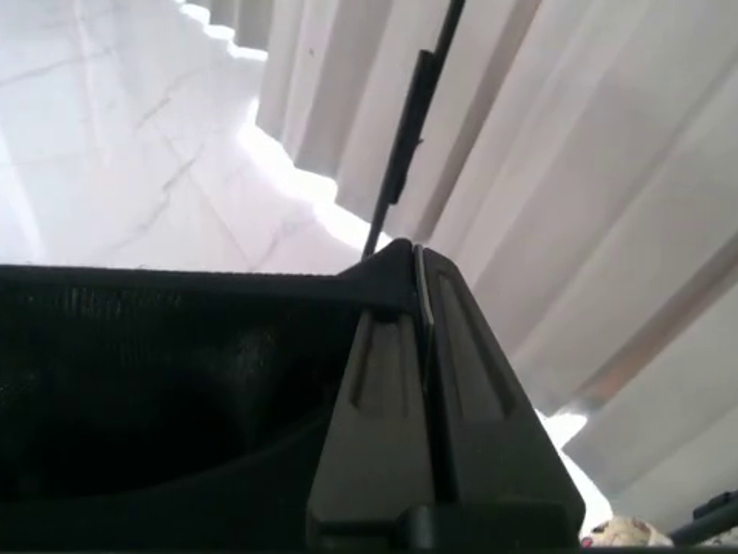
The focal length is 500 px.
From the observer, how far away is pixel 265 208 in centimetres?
156.2

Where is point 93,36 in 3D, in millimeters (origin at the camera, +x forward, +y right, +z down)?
(1916, -1074, -937)

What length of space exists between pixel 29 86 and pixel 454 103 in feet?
4.616

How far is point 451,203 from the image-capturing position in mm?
1320

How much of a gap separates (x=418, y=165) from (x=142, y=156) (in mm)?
881

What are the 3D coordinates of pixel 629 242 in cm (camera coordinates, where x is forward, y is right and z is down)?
(95.1, 49.9, -6.7)

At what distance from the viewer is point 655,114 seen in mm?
846

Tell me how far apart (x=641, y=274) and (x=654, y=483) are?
454mm

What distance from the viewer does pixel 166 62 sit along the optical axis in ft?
6.331

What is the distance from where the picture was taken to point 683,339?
3.029 feet

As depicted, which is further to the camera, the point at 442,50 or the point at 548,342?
the point at 548,342

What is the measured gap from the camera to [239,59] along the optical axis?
81.54 inches

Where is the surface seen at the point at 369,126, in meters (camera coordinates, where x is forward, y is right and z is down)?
(1.480, 0.002, -0.446)

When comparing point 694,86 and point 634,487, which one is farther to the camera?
point 634,487

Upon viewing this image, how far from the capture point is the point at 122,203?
4.627ft

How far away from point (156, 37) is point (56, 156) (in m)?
0.845

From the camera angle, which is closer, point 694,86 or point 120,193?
point 694,86

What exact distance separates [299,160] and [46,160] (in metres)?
0.752

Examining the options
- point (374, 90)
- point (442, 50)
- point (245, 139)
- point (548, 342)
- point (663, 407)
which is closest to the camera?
point (442, 50)

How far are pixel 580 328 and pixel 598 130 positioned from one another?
0.425 meters

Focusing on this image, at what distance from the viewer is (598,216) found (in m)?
0.976

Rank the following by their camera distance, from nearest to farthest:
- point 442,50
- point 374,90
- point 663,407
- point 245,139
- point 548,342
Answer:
point 442,50 → point 663,407 → point 548,342 → point 374,90 → point 245,139

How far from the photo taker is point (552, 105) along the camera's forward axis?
3.247 ft
